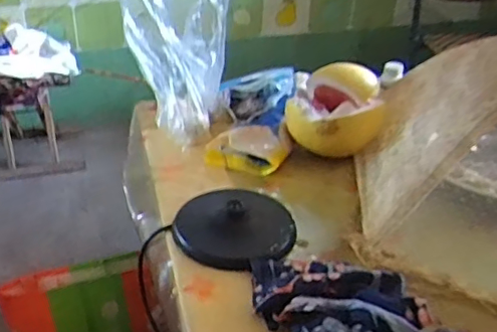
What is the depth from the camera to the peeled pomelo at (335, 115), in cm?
86.0
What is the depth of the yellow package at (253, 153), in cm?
87.8
